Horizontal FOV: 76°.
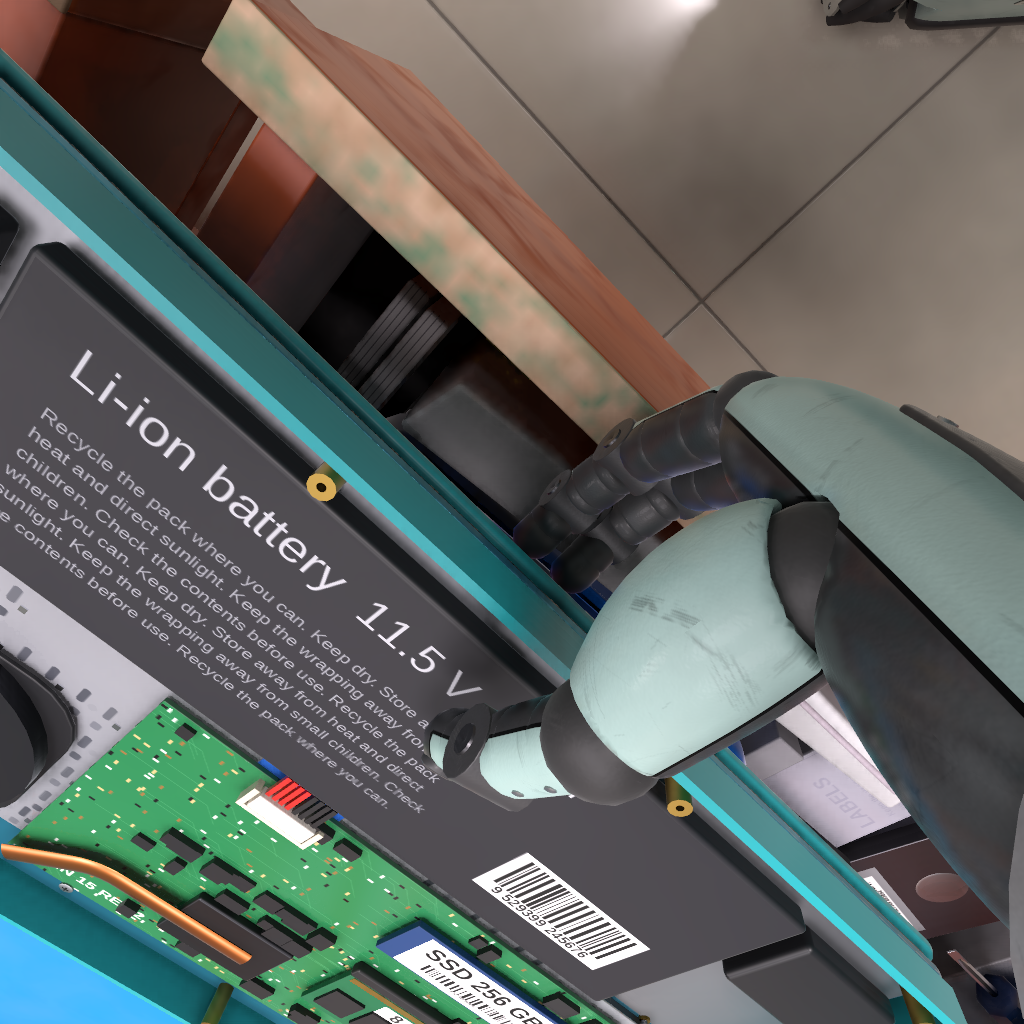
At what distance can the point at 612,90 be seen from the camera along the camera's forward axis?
0.745m

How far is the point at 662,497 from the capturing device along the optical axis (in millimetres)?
161

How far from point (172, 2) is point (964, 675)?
221 millimetres

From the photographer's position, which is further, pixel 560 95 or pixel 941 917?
pixel 560 95

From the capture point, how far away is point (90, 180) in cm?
11.6

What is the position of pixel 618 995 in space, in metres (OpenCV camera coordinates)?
(0.036, 0.165, 0.222)

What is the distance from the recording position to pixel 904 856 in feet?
0.968

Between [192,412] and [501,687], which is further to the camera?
[501,687]

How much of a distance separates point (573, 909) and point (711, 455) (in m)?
0.143

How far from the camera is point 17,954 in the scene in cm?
28.7

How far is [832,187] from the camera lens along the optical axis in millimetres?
761

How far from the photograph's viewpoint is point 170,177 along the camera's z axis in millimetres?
229

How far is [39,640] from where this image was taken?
0.568ft

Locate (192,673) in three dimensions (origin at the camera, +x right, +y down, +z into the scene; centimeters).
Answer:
(-8.0, 4.1, 16.3)

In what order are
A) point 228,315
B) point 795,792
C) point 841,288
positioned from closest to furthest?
point 228,315 < point 795,792 < point 841,288

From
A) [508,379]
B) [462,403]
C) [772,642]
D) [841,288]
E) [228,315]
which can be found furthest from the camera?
[841,288]

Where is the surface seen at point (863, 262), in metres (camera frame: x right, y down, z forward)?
(0.429, -0.304, 0.794)

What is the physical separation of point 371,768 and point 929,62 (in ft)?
2.952

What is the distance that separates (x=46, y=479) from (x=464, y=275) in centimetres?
10.3

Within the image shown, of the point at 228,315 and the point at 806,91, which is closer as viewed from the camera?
the point at 228,315

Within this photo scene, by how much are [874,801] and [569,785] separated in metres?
0.255

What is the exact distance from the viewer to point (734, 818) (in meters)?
0.156

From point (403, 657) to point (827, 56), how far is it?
84.8 centimetres
